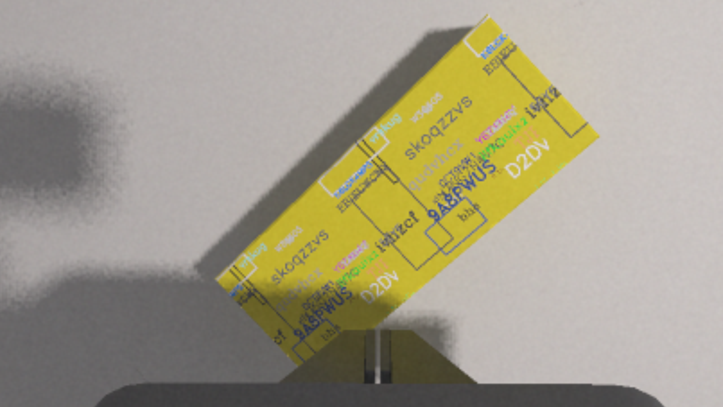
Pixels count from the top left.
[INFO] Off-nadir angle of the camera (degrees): 16
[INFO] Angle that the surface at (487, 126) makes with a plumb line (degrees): 90
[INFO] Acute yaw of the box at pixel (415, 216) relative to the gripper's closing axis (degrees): 44
